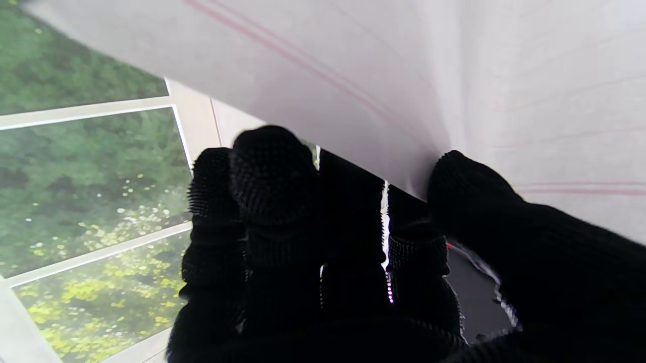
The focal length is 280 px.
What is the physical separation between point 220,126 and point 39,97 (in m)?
0.184

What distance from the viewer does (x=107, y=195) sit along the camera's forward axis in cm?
33.2

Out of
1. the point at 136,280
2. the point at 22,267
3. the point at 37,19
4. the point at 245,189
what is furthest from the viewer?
the point at 136,280

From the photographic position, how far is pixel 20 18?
9.49 inches

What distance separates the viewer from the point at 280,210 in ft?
0.221

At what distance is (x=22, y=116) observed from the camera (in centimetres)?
26.4

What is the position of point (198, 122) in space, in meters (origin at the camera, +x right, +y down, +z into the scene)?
(-0.179, -0.078, 0.376)

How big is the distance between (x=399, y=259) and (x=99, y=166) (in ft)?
1.194

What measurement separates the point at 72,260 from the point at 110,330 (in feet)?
0.464

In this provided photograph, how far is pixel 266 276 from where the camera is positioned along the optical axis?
0.239ft

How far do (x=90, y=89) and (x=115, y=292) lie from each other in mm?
278

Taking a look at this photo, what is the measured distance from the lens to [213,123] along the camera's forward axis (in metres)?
0.390

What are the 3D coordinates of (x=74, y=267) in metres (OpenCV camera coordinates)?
(-0.321, 0.112, 0.343)

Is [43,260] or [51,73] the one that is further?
[43,260]

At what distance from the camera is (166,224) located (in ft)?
1.280

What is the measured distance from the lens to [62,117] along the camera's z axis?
28.3 centimetres

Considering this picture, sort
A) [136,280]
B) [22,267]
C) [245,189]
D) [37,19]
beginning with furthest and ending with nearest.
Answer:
[136,280] > [22,267] > [37,19] > [245,189]

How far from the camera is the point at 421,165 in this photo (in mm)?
93

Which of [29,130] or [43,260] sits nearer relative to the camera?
[29,130]

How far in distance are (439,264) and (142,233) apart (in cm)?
40.2

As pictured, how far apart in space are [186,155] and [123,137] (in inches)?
2.90

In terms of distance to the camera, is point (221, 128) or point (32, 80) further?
point (221, 128)

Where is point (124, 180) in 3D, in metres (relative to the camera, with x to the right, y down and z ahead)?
(-0.253, 0.002, 0.337)
